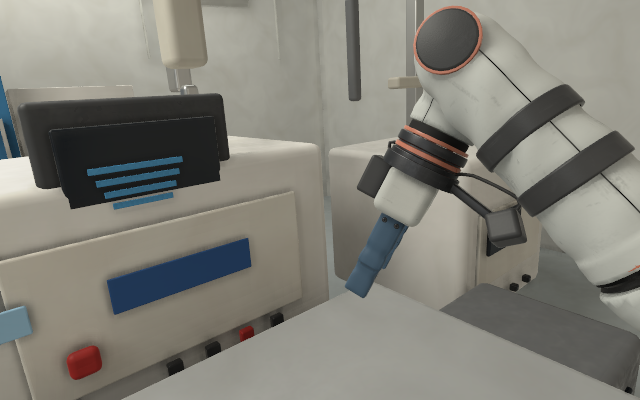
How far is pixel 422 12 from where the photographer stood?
232.4cm

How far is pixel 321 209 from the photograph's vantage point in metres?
1.615

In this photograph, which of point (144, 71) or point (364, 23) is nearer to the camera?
point (144, 71)

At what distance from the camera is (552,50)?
10.668 feet

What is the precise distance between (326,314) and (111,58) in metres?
3.779

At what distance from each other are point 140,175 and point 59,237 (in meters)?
0.260

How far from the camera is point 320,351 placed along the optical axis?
1064mm

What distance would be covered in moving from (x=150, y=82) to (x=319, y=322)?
3.788 meters

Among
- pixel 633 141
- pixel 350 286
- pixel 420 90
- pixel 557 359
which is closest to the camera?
pixel 350 286

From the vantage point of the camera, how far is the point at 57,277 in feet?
3.387

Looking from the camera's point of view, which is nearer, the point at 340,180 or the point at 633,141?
the point at 340,180

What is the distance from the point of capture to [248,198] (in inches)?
54.58

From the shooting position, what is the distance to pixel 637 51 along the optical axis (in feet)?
9.308

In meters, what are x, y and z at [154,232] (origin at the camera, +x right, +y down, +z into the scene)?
(-0.494, 0.097, 1.173)

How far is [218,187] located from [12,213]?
545 mm

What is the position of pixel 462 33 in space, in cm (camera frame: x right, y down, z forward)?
(9.0, -10.6, 24.9)

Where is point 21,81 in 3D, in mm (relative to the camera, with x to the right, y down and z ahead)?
(-2629, -1044, 3460)

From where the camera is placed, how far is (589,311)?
2.612m

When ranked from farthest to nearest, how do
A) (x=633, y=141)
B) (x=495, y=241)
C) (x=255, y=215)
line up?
(x=633, y=141), (x=255, y=215), (x=495, y=241)

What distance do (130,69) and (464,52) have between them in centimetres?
442.5

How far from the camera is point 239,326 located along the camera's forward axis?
1.452 m

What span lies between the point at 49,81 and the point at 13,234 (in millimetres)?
3328

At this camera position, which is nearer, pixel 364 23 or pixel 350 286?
pixel 350 286
